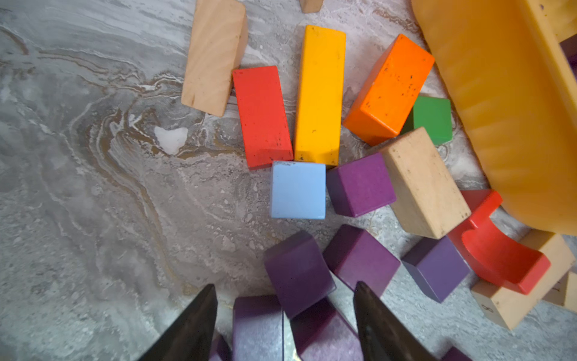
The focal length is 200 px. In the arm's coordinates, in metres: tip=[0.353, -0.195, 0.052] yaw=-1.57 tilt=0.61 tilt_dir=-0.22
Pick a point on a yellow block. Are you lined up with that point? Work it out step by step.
Yellow block: at (317, 133)
Where the gripper would land if lowered straight down: (283, 282)
Gap right in the picture: about 0.025 m
Gap up in the picture: about 0.081 m
Picture right, in the arm's axes = (cos(yaw), sin(yaw)) = (cos(-1.57), sin(-1.57)) = (0.001, -1.000)
Picture up, in the arm's axes = (-sin(yaw), cos(yaw)) = (1.000, 0.001)
Move = gap right * picture right + gap up * picture up = 0.025 * (0.001, -1.000) + 0.081 * (1.000, 0.001) = (0.081, -0.025) m
Goal = tip + move = (0.353, -0.195) + (0.081, -0.025) = (0.434, -0.220) m
Distance to move = sqrt(0.081^2 + (-0.025)^2) = 0.085 m
Lined up (within 0.02 m)? 0.085 >= 0.02, so no
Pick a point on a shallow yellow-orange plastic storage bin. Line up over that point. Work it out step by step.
Shallow yellow-orange plastic storage bin: at (508, 77)
Where the gripper would land if lowered straight down: (283, 282)
Gap right in the picture: about 0.130 m
Gap up in the picture: about 0.106 m
Picture right, in the arm's axes = (cos(yaw), sin(yaw)) = (cos(-1.57), sin(-1.57)) = (0.001, -1.000)
Picture up, in the arm's axes = (-sin(yaw), cos(yaw)) = (1.000, 0.001)
Move = gap right * picture right + gap up * picture up = 0.130 * (0.001, -1.000) + 0.106 * (1.000, 0.001) = (0.106, -0.130) m
Goal = tip + move = (0.353, -0.195) + (0.106, -0.130) = (0.459, -0.325) m
Distance to move = sqrt(0.106^2 + (-0.130)^2) = 0.168 m
Lined up before the move (within 0.02 m)? 0.168 >= 0.02, so no
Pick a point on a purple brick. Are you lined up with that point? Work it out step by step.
Purple brick: at (359, 186)
Where the gripper would land if lowered straight down: (283, 282)
Gap right in the picture: about 0.045 m
Gap up in the picture: about 0.047 m
Picture right, in the arm's axes = (cos(yaw), sin(yaw)) = (cos(-1.57), sin(-1.57)) = (0.001, -1.000)
Picture up, in the arm's axes = (-sin(yaw), cos(yaw)) = (1.000, 0.001)
Move = gap right * picture right + gap up * picture up = 0.045 * (0.001, -1.000) + 0.047 * (1.000, 0.001) = (0.047, -0.045) m
Goal = tip + move = (0.353, -0.195) + (0.047, -0.045) = (0.400, -0.240) m
Distance to move = sqrt(0.047^2 + (-0.045)^2) = 0.065 m
Lined up (within 0.02 m)? 0.065 >= 0.02, so no
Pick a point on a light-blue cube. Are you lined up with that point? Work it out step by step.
Light-blue cube: at (299, 179)
Where the gripper would land if lowered straight down: (283, 282)
Gap right in the picture: about 0.009 m
Gap up in the picture: about 0.051 m
Picture right, in the arm's axes = (cos(yaw), sin(yaw)) = (cos(-1.57), sin(-1.57)) = (0.001, -1.000)
Picture up, in the arm's axes = (-sin(yaw), cos(yaw)) = (1.000, 0.001)
Move = gap right * picture right + gap up * picture up = 0.009 * (0.001, -1.000) + 0.051 * (1.000, 0.001) = (0.051, -0.009) m
Goal = tip + move = (0.353, -0.195) + (0.051, -0.009) = (0.404, -0.204) m
Distance to move = sqrt(0.051^2 + (-0.009)^2) = 0.052 m
Lined up (within 0.02 m)? 0.052 >= 0.02, so no
